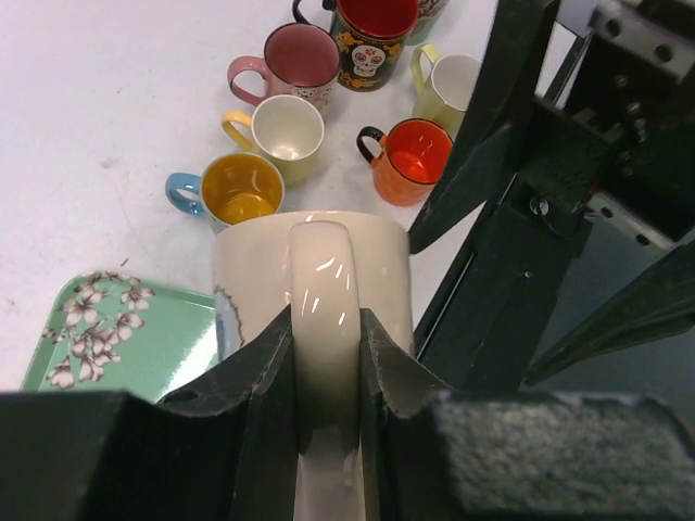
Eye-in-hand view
What distance is the spot at (111, 413) from the camera at? Answer: It's about 3.5 cm away.
how far away is the spot at (675, 376) from the camera in this shot Answer: Maybe 59.9 cm.
Could you work out the distance between the spot at (675, 376) and the spot at (567, 397)? Answer: I'd say 73.9 cm.
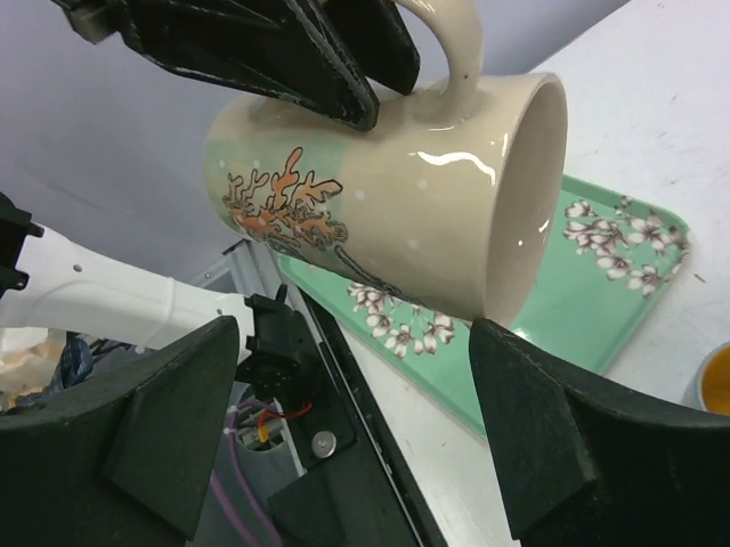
What distance is the spot at (710, 248) from the camera at? Answer: It's about 44.3 cm away.
how far away is the spot at (479, 91) from the camera in this shot Answer: Maybe 13.5 cm.
Could you work out the distance between the spot at (99, 471) and the spot at (543, 399)? Answer: I'd say 8.1 cm.
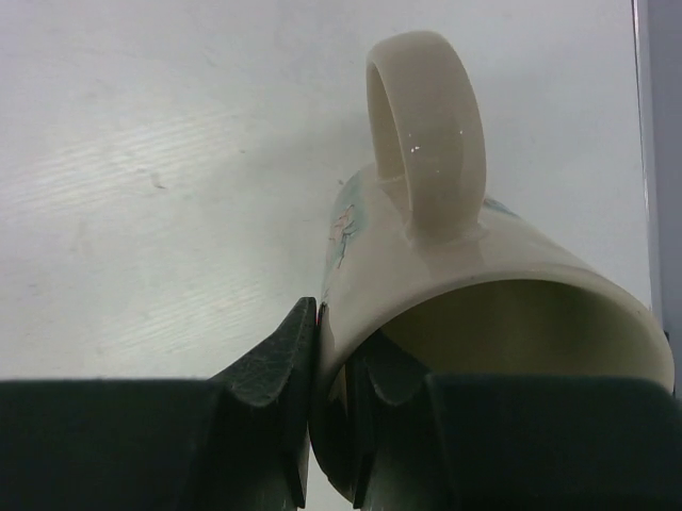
What distance is the spot at (355, 144) from the camera at? Answer: It's about 26.5 cm away.
how far away is the spot at (633, 267) from the camera in this shot Answer: Maybe 32.4 cm.
Could you work out the distance between the spot at (367, 137) and the spot at (328, 219)? Answer: I'd say 5.7 cm.
